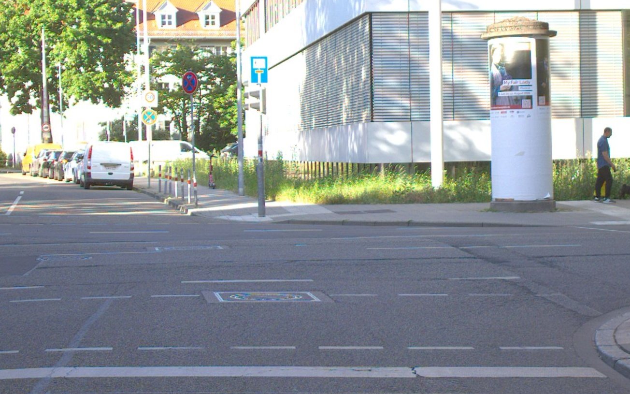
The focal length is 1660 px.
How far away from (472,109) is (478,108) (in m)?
0.19

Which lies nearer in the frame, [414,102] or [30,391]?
[30,391]

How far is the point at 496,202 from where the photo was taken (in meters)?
39.3

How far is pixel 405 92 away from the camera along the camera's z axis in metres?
47.0

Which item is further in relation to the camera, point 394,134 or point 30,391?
point 394,134

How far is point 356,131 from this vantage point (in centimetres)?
5296

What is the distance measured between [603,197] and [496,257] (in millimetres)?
18091

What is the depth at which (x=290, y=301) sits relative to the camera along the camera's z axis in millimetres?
16265

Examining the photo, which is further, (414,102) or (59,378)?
(414,102)

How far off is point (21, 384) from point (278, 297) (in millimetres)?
5976

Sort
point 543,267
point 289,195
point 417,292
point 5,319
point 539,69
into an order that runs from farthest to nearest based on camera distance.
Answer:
point 289,195 → point 539,69 → point 543,267 → point 417,292 → point 5,319

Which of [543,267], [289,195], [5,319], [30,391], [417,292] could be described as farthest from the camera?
[289,195]

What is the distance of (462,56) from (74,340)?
34655mm

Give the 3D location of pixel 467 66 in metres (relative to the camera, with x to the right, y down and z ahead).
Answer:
(4.37, -3.71, 47.27)

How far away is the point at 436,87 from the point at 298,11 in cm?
2537

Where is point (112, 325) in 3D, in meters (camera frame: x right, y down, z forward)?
(-1.76, 1.11, 14.43)

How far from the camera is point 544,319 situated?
15.0 m

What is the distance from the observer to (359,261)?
21.6m

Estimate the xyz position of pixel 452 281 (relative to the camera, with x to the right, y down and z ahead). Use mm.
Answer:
(1566, 949, 18874)

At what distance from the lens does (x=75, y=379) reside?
11.2m

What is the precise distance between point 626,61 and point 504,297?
3197 centimetres

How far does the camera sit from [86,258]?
76.4 feet

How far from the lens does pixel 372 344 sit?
43.2ft
